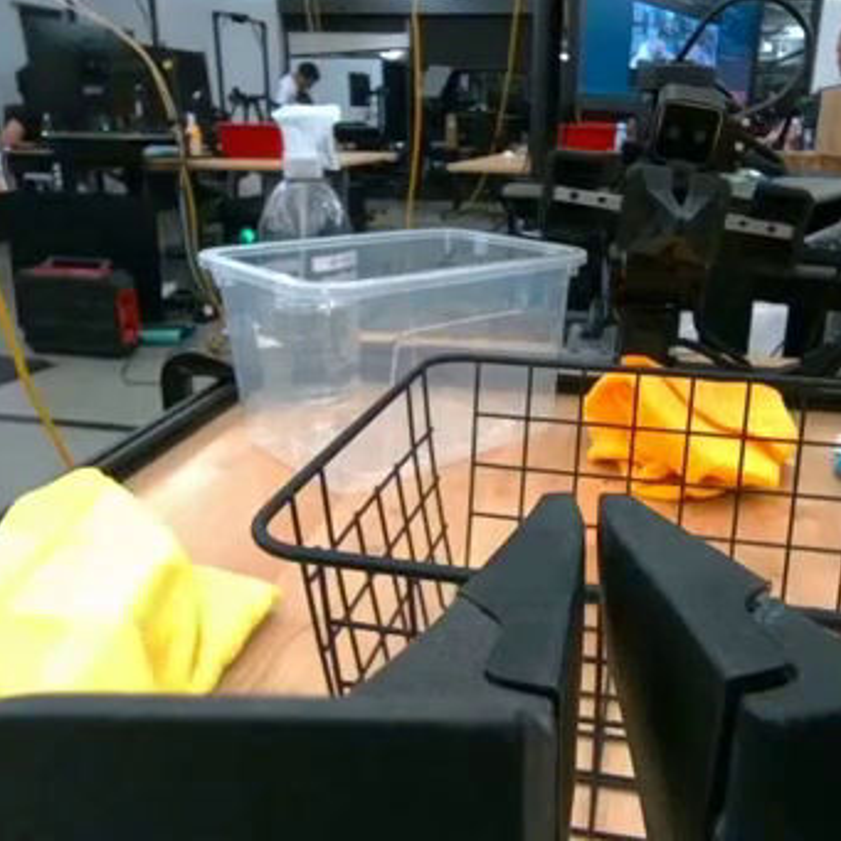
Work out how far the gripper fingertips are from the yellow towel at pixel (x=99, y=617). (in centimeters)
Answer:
My estimate: 31.1 cm.
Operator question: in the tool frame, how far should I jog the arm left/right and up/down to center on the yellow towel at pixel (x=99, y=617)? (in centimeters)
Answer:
Move 19.1 cm to the left and 14.9 cm down.
